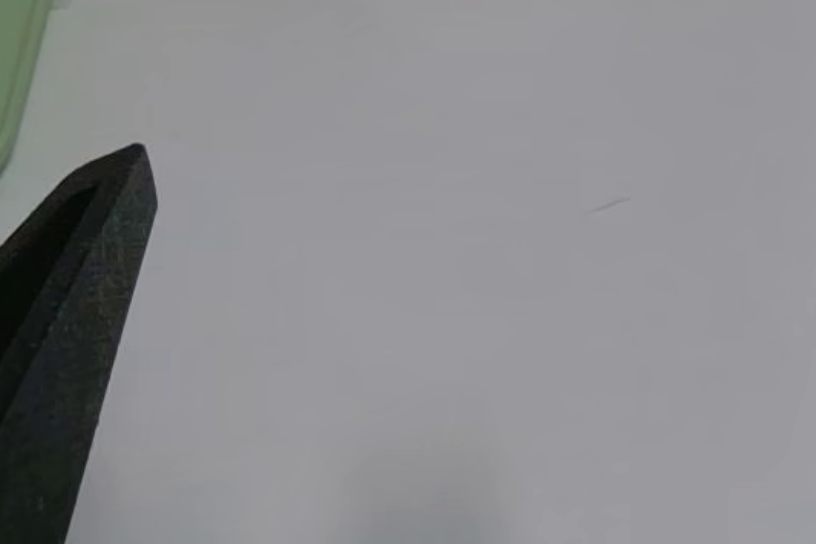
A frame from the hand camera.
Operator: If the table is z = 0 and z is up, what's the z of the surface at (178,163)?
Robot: ~0.000 meters
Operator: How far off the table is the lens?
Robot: ~0.253 meters
